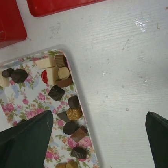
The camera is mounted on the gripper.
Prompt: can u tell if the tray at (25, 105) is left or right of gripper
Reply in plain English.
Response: Horizontally, the tray at (25, 105) is offset from the gripper to the left.

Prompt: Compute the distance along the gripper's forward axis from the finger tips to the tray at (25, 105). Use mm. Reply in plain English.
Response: Along where the gripper points, the separation between its tips and the tray at (25, 105) is 155 millimeters.

